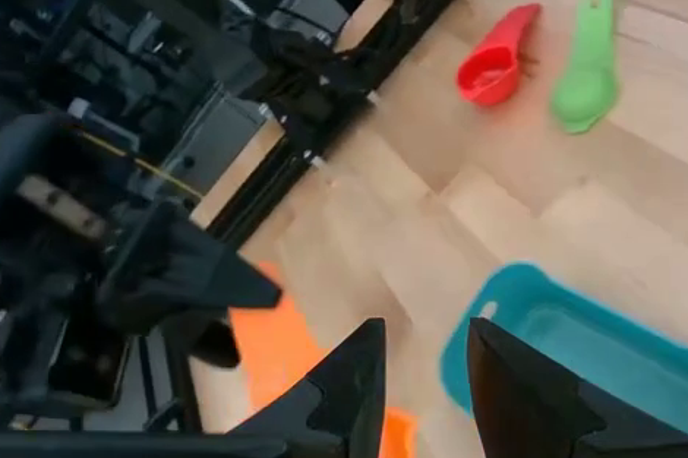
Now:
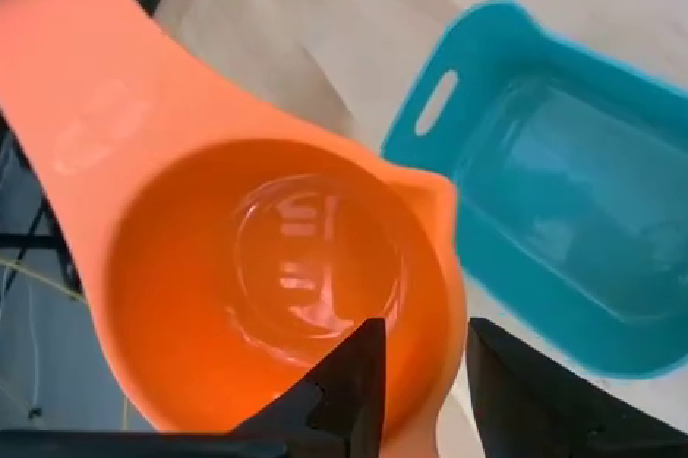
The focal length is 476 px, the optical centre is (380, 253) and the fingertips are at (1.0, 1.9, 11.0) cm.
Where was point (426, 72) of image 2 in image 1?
[477, 302]
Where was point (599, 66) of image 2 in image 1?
[589, 305]
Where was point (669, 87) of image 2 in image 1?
[633, 322]
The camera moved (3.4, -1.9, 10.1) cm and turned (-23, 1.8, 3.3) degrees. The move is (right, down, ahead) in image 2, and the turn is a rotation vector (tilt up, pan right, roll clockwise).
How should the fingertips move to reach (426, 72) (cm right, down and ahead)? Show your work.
Match in image 1: (477, 302)
Lens distortion: small
With the camera's turn undone = (477, 302) rotated by (23, -1.8, -3.3) degrees = (462, 101)
Parallax in x = 462 - 426 = 36 px
Pixels from centre = 462 - 380 = 82 px
Depth = (focal length · move right - pixels from centre · move ahead) / parallax = (476 · 3.4 - 82 · 10.1) / 36 = (1618.4 - 828.2) / 36 = 790.2 / 36 = 22.0 cm
Right of the camera = (x - centre x) · depth / focal length = (426 - 380) · 22.0 / 476 = 2.1 cm
Down from the camera = (y - centre y) · depth / focal length = (72 - 253) · 22.0 / 476 = -8.4 cm
From the fingertips = (right, down, depth) - fingertips = (2.1, -8.4, 22.0) - (1.0, 1.9, 11.0) = (1.1, -10.3, 11.0) cm
Between the fingers? no
